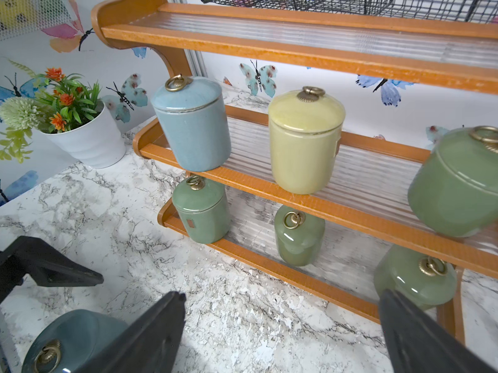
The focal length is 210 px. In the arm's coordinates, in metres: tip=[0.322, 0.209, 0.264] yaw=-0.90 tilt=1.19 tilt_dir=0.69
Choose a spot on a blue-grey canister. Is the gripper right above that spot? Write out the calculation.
Blue-grey canister: pixel (187, 103)
Where the gripper would land: (282, 357)
Offset right in the picture: about -0.097 m
Offset up in the picture: about 0.179 m
Picture right, in the arm's axes = (cos(yaw), sin(yaw)) = (cos(-0.90), sin(-0.90)) = (0.622, -0.783)
Picture up, in the arm's axes = (-sin(yaw), cos(yaw)) = (0.783, 0.622)
Move = offset right * picture right + offset up * picture up = -0.097 * (0.622, -0.783) + 0.179 * (0.783, 0.622) = (0.080, 0.187) m
New position = tip + move = (0.322, 0.209) + (0.080, 0.187) = (0.402, 0.396) m
Length of the move = sqrt(0.080^2 + 0.187^2) = 0.203 m
Lined up (within 0.02 m)? 0.203 >= 0.02, so no
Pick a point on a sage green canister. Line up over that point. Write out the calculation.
Sage green canister: pixel (199, 200)
Where the gripper would land: (282, 357)
Offset right in the picture: about -0.121 m
Offset up in the picture: about 0.163 m
Picture right, in the arm's axes = (cos(yaw), sin(yaw)) = (cos(-0.90), sin(-0.90)) = (0.622, -0.783)
Picture up, in the arm's axes = (-sin(yaw), cos(yaw)) = (0.783, 0.622)
Move = offset right * picture right + offset up * picture up = -0.121 * (0.622, -0.783) + 0.163 * (0.783, 0.622) = (0.052, 0.196) m
New position = tip + move = (0.322, 0.209) + (0.052, 0.196) = (0.374, 0.405) m
Length of the move = sqrt(0.052^2 + 0.196^2) = 0.203 m
Lined up already (within 0.02 m)? 0.203 >= 0.02, so no
